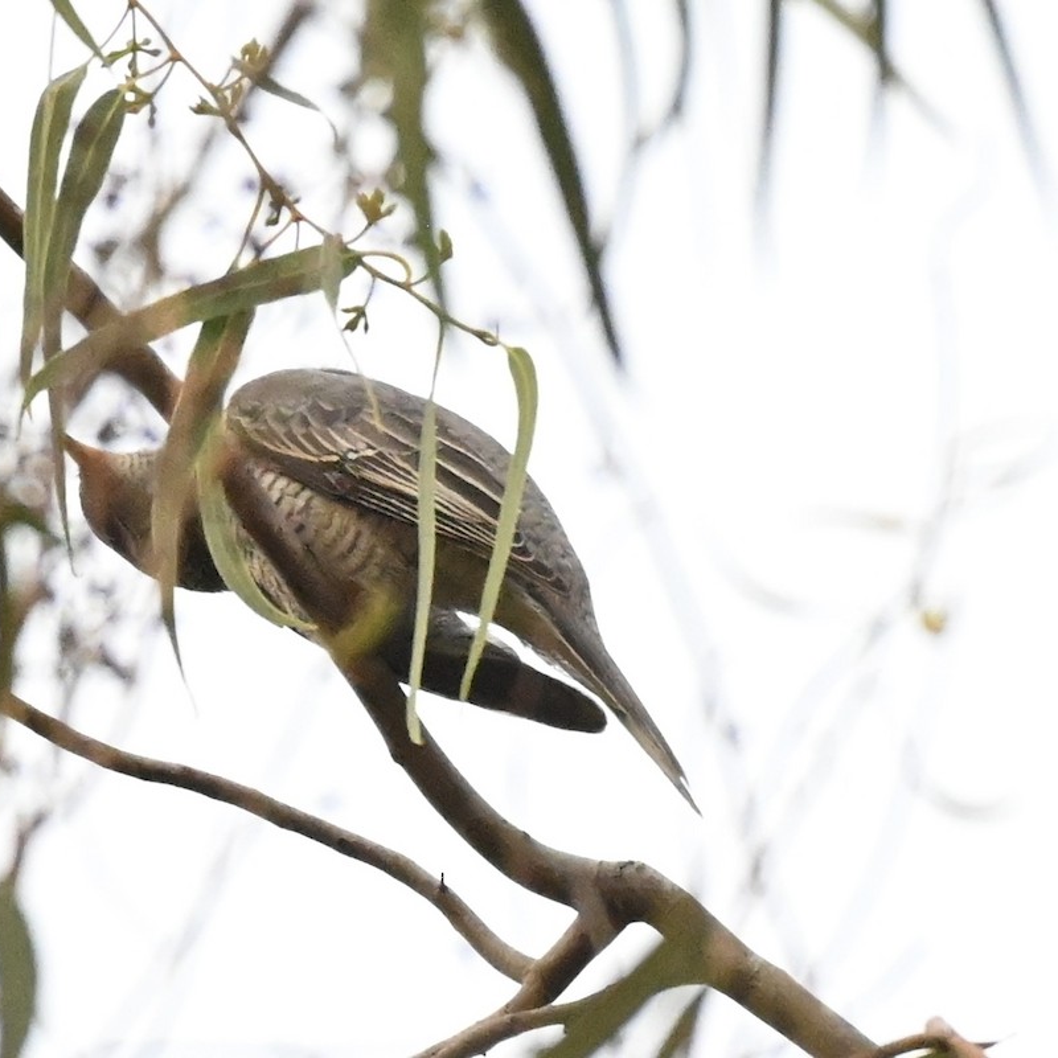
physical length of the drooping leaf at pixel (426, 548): 127 mm
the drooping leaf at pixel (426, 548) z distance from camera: 920 mm
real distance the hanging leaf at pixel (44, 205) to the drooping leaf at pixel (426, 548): 168 mm
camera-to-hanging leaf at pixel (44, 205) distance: 957 mm
